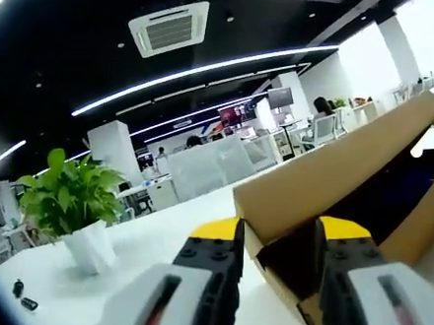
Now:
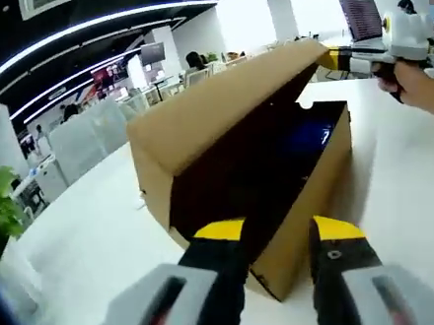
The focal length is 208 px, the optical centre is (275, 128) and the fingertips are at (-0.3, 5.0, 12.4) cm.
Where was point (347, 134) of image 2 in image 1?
out of view
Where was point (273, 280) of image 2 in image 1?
[318, 322]
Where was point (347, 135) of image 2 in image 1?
out of view
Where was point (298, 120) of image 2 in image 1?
[404, 170]
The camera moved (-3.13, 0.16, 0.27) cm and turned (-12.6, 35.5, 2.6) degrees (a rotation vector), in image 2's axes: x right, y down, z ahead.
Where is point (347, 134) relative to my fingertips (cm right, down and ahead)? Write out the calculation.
In image 1: out of view, so can't triangulate
Depth by eye ~ 33.5 cm
Right of the camera ~ 12.1 cm
Down from the camera ~ 1.0 cm
Offset = (right, down, depth) - fingertips = (12.1, 1.0, 33.5) - (-0.3, 5.0, 12.4) = (12.4, -4.0, 21.1) cm
Would the fingertips close on that exact spot? no
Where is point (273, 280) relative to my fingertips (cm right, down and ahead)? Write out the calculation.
In image 1: (318, 322)
Lens distortion: too large to triangulate
Depth by eye ~ 14.4 cm
Right of the camera ~ -0.2 cm
Down from the camera ~ 13.0 cm
Offset = (right, down, depth) - fingertips = (-0.2, 13.0, 14.4) - (-0.3, 5.0, 12.4) = (0.1, 8.0, 2.0) cm
Would the fingertips close on that exact spot? no
